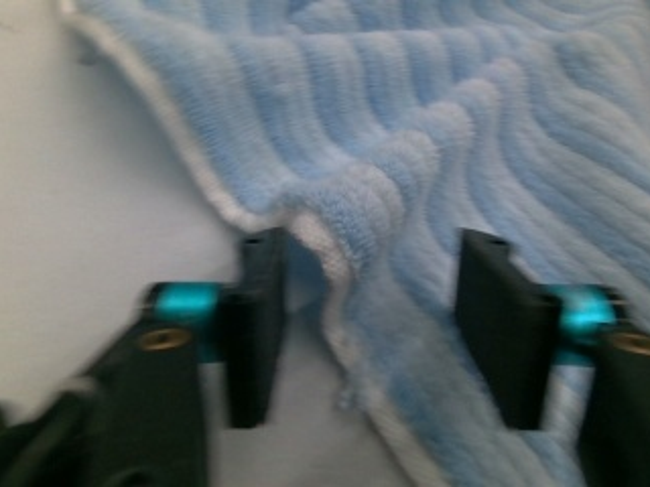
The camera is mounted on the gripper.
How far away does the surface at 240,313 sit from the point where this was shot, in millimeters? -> 72
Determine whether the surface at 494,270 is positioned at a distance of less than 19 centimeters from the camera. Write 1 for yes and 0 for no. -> 1
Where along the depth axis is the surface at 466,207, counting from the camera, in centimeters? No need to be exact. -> 13
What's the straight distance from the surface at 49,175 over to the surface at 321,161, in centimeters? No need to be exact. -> 8
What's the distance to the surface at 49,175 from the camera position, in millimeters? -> 123
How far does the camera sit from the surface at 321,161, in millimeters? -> 127
